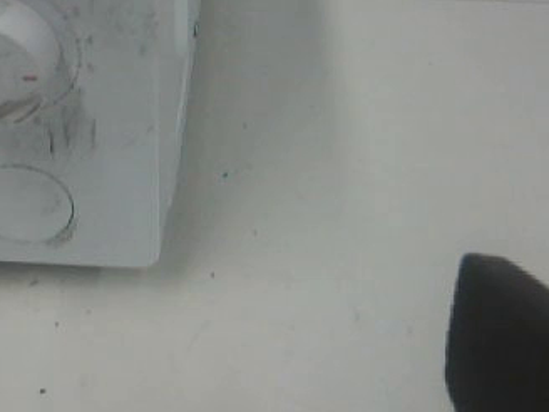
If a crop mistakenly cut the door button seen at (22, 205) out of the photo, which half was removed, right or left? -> left
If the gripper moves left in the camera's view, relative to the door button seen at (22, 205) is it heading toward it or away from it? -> toward it
